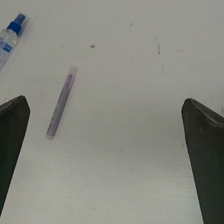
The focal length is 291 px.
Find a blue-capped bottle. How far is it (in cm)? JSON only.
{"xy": [2, 45], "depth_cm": 52.2}
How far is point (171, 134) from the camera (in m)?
0.38
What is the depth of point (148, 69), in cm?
43.2
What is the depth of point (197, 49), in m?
0.42
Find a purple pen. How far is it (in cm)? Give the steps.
Location: (61, 101)
Edge pixels: (48, 138), (74, 67)
Span in the image = sqrt((74 - 48)^2 + (138 - 67)^2) = 76 px
Actual span: about 12.0 cm
Distance = focal length * actual span / span in the image = 291 * 12.0 / 76 = 45.9 cm
